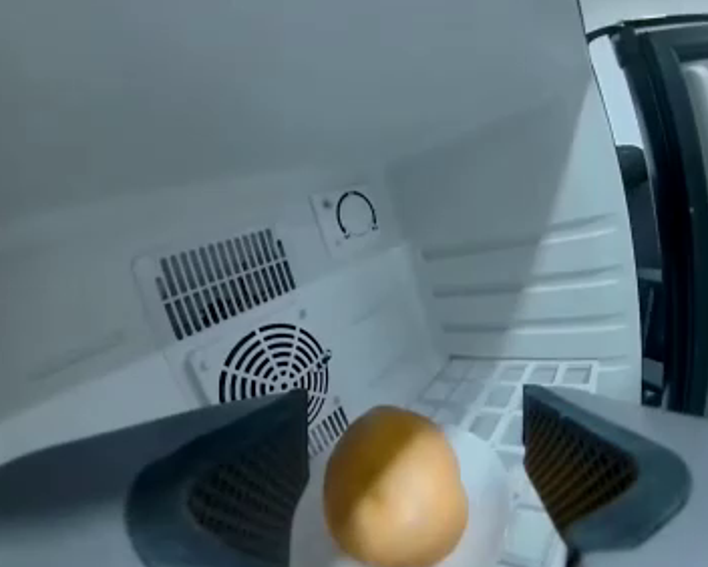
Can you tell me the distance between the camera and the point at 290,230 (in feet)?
0.75

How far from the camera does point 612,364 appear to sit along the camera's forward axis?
20.3cm

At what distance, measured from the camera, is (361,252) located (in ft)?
0.89

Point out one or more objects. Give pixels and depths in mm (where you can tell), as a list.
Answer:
- white shelf [556,379]: 222 mm
- golden-brown round food [397,485]

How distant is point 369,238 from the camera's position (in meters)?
0.28

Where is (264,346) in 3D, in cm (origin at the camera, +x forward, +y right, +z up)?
(20.2, -5.9, -4.2)

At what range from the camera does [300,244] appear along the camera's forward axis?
0.23 meters

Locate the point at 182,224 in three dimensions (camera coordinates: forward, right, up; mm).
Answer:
(177, -106, 33)

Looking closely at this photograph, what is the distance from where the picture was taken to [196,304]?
0.600ft

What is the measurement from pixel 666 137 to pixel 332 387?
0.31 meters

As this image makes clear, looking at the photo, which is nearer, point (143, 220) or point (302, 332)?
point (143, 220)

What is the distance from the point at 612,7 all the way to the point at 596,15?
197 millimetres

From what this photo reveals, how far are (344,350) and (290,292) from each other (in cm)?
6.7

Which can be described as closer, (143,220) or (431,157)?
(143,220)

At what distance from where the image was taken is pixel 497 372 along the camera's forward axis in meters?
0.27

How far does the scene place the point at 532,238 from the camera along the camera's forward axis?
216mm

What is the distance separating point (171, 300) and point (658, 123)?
1.088 feet

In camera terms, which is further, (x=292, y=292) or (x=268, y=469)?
(x=292, y=292)
